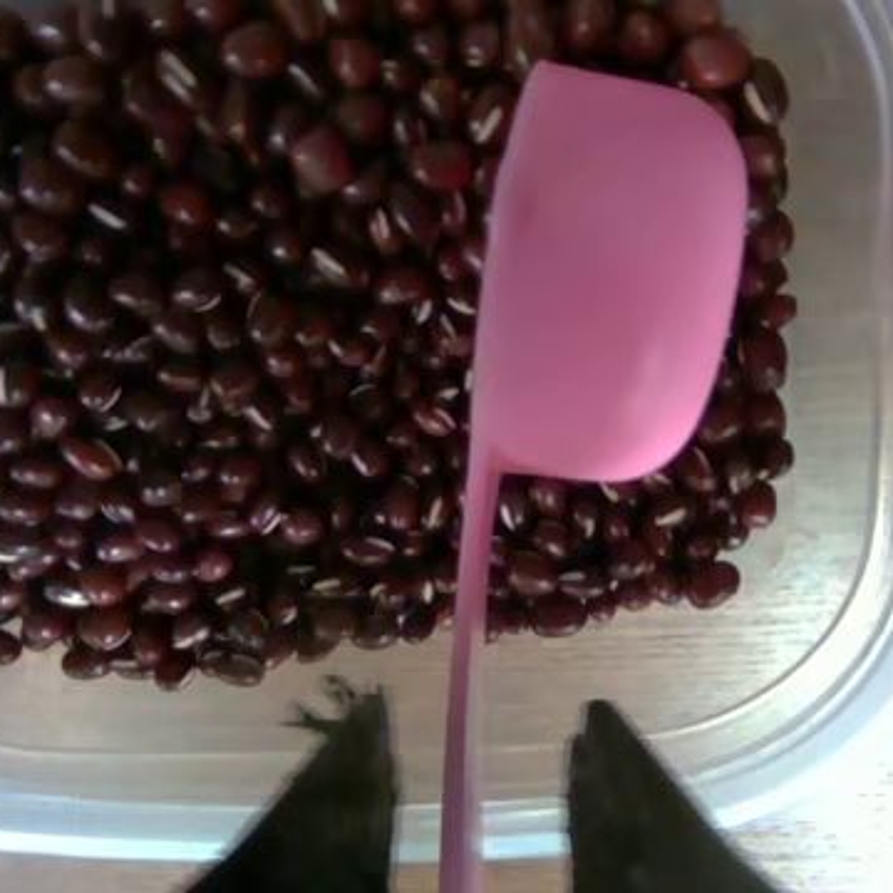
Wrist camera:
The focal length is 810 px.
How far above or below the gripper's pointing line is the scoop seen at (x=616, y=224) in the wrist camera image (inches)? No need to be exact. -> 2 in up
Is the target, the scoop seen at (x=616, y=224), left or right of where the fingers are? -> right
